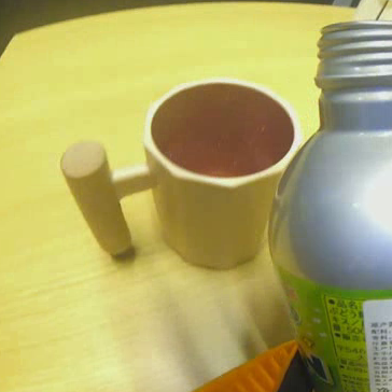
Estimate the distance from the camera to the bottle @ (376, 239). roughly 67 mm
What's the z-distance of pixel (386, 178) from the camera? roughly 69 mm
Range to pixel (201, 103)? roughly 233 mm
How far is pixel (313, 25) beyond pixel (221, 302) as seen from the camera? roughly 326 mm
I want to know how far the bottle @ (376, 239) is from pixel (201, 103). roughly 188 mm
Depth estimate for pixel (307, 383), please. roughly 118 mm
